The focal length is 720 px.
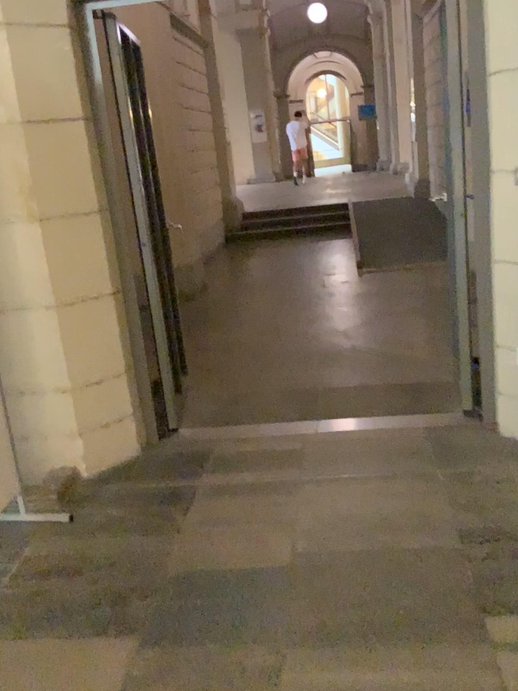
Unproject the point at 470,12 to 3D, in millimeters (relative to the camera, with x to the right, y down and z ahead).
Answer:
(940, -1483, 3111)

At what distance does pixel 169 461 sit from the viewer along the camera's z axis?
140 inches

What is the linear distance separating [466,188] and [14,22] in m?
2.12

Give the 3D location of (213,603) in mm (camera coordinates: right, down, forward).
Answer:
(-149, 845, 2395)

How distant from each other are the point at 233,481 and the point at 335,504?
1.74ft

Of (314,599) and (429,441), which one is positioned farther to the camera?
(429,441)

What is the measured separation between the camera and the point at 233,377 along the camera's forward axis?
4627 mm

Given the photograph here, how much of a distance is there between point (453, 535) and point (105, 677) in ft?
4.19

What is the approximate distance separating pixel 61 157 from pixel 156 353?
3.61 ft

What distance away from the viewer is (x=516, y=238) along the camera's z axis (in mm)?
2933

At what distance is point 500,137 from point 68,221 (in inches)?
76.2

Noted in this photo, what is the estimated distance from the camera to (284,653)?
2128mm

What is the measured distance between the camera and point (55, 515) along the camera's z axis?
3.12 metres

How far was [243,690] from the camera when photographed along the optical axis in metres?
2.01

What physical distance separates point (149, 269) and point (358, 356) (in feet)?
5.50

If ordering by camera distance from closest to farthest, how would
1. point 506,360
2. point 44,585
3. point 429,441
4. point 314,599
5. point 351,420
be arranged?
point 314,599
point 44,585
point 506,360
point 429,441
point 351,420

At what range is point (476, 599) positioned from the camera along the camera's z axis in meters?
2.27

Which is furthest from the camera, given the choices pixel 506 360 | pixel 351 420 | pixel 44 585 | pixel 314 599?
pixel 351 420

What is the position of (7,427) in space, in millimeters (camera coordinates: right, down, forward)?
(-1147, 374, 3324)

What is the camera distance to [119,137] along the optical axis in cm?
346

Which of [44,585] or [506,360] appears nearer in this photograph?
[44,585]

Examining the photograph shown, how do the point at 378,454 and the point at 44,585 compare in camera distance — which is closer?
the point at 44,585

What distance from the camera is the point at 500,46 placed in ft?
9.56
